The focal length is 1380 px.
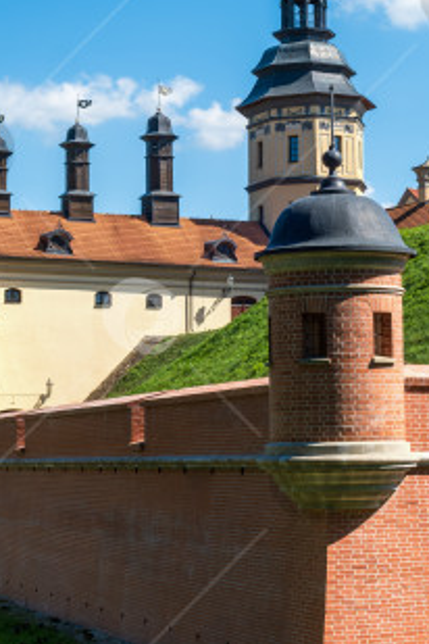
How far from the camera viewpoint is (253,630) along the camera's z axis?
16146mm

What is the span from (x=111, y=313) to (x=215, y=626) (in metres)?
34.9

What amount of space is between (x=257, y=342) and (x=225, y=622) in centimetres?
1728

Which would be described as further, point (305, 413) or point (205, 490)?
point (205, 490)

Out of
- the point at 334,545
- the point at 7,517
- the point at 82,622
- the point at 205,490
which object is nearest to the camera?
the point at 334,545

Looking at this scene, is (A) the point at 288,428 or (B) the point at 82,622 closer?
(A) the point at 288,428

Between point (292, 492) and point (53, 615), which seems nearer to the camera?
point (292, 492)

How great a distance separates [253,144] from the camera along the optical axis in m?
59.9

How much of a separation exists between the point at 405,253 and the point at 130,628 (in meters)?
7.82

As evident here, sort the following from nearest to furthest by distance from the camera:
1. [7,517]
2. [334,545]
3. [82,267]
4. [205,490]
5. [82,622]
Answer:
[334,545]
[205,490]
[82,622]
[7,517]
[82,267]

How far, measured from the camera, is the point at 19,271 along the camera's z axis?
50613 mm

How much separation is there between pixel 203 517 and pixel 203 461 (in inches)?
28.7

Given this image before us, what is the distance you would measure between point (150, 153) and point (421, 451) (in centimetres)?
4340

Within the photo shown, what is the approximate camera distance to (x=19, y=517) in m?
26.0

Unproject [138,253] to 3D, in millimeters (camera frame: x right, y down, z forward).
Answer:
(-2931, -2661, 53249)

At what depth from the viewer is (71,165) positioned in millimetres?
55097

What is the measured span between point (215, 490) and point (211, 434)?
698 mm

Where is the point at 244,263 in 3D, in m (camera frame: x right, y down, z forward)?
(1.21, -2.34, 55.06)

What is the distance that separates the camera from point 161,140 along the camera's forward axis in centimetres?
5714

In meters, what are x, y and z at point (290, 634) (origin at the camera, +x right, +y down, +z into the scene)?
(0.82, 3.34, 15.17)

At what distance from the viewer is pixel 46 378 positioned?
1979 inches

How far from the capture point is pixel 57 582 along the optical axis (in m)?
23.5

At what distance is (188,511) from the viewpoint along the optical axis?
59.7ft
